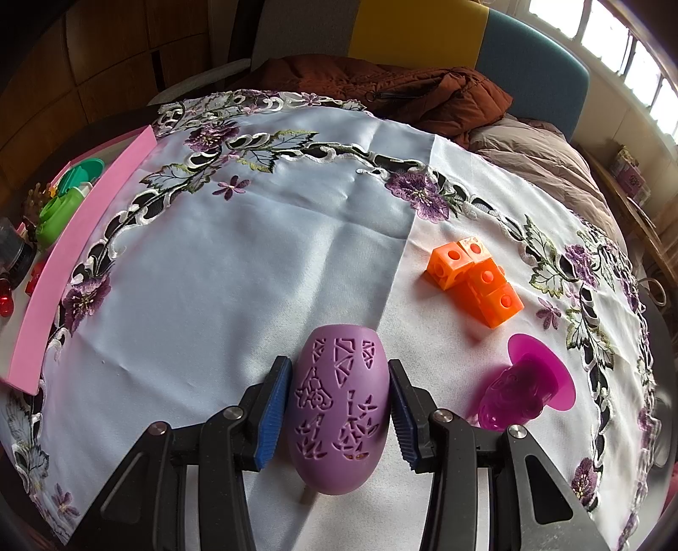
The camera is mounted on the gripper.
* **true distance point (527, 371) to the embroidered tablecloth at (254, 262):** 0.16 m
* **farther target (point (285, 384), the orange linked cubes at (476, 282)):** the orange linked cubes at (476, 282)
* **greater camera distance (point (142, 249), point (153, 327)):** point (142, 249)
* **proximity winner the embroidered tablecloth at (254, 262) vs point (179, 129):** the embroidered tablecloth at (254, 262)
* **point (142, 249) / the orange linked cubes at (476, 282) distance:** 0.23 m
